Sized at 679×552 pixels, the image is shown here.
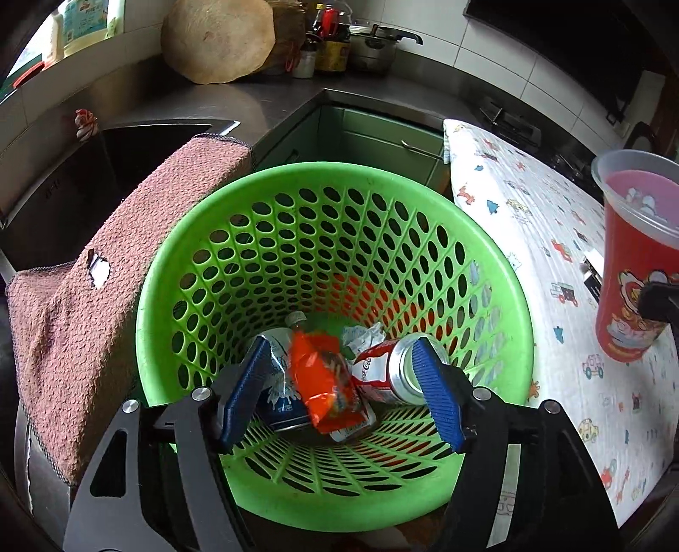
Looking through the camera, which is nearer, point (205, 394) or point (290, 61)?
point (205, 394)

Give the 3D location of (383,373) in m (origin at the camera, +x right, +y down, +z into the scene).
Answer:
(0.035, 0.085, 0.210)

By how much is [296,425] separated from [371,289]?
185 millimetres

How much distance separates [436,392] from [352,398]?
0.169 meters

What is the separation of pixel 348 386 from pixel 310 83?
64.7 centimetres

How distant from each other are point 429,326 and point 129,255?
0.303m

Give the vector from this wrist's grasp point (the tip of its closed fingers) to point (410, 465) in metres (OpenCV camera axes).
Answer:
(0.044, 0.089, 0.002)

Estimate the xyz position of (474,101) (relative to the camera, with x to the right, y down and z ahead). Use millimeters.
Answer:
(552, -718, 812)

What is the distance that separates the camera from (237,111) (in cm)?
35.7

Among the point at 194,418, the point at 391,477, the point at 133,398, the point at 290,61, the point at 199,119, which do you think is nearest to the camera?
the point at 194,418

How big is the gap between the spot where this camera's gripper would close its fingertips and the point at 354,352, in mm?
218

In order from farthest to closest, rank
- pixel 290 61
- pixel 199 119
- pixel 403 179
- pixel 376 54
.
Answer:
pixel 376 54 → pixel 290 61 → pixel 199 119 → pixel 403 179

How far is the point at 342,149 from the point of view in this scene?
62.7cm

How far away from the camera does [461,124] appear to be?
1.536ft

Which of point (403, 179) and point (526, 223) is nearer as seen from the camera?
point (403, 179)

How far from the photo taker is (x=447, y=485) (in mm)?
90

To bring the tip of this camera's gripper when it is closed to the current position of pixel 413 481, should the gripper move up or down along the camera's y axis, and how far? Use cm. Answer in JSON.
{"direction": "down", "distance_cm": 7.7}

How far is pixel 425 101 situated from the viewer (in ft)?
1.938

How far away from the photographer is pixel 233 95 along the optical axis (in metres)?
0.414

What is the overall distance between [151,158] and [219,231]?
356 millimetres

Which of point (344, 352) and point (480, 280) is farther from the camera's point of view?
point (344, 352)

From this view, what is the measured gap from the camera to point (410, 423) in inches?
8.46

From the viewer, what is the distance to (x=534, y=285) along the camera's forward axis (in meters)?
0.204

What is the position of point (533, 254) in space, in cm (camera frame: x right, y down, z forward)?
(21.0, -2.2, 23.2)

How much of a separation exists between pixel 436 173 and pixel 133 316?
27.26 inches

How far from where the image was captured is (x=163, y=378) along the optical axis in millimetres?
104

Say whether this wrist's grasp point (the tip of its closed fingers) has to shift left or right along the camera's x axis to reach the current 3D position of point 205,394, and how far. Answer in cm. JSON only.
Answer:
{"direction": "left", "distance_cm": 4.4}
